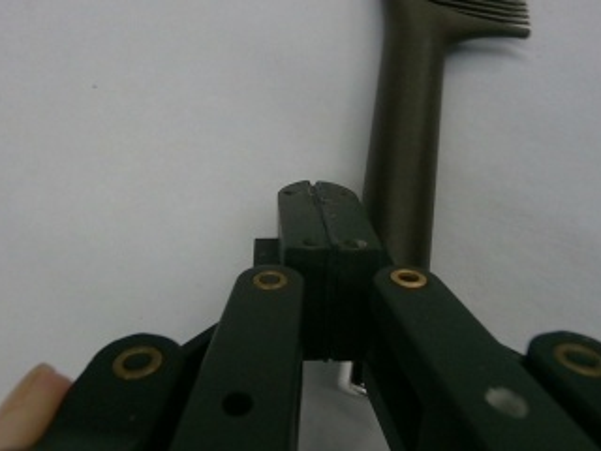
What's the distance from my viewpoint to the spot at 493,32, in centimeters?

13.8 centimeters

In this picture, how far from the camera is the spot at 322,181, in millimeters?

124 millimeters

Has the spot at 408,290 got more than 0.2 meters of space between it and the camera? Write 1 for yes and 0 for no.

0

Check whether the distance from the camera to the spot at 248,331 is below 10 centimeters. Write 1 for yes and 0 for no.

1

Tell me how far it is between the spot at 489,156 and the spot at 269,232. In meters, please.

0.071 meters

